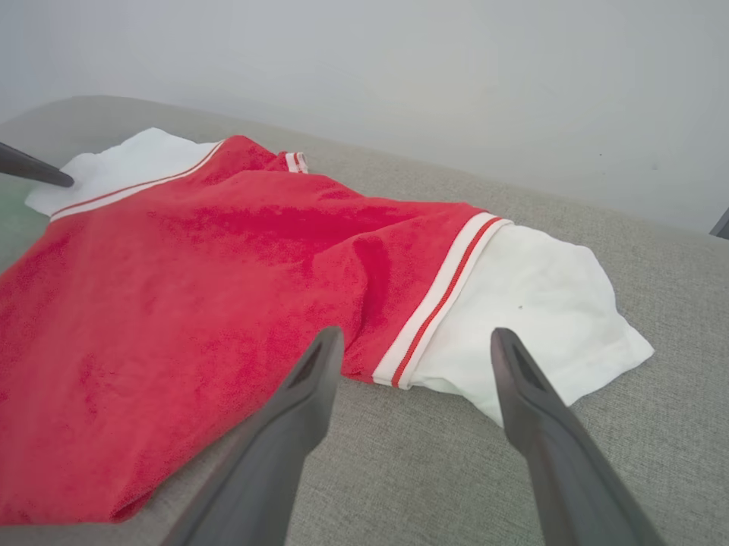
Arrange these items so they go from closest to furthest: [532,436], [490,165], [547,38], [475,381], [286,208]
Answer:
[532,436], [475,381], [286,208], [547,38], [490,165]

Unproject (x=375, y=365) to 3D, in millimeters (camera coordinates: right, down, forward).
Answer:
(6, 48, 196)

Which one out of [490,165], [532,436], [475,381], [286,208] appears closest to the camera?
[532,436]

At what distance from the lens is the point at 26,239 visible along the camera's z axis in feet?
1.072

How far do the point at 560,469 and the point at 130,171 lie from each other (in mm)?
409

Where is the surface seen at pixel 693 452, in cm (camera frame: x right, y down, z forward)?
(16.3, 9.0, 16.4)

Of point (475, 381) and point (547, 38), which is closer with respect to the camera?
point (475, 381)

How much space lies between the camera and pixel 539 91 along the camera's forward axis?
0.412 meters

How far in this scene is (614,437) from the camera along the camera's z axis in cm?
17.3

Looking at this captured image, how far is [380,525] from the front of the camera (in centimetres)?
16.8

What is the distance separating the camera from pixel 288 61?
553 mm

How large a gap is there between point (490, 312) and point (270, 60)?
539 millimetres

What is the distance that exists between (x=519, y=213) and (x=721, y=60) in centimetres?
26.4

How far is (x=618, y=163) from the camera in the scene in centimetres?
42.2

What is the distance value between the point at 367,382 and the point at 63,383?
170 millimetres

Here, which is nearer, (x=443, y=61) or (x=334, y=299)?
(x=334, y=299)

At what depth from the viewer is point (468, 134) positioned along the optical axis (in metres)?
0.496

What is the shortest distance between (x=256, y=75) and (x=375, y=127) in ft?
0.684

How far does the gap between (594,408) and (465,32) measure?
0.411 meters

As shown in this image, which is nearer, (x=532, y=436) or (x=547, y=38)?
(x=532, y=436)

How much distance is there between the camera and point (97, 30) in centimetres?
67.9

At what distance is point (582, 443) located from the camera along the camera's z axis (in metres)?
0.063

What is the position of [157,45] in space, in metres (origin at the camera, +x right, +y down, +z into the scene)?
(-0.342, -0.379, 0.651)
